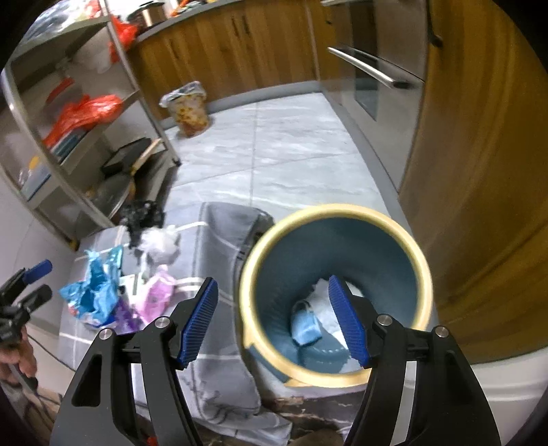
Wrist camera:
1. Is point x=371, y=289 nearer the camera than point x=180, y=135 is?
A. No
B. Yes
B
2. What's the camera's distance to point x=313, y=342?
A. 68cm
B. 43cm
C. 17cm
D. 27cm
B
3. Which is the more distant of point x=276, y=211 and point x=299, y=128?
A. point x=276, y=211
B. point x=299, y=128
B
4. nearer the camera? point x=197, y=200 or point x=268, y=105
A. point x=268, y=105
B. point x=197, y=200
B
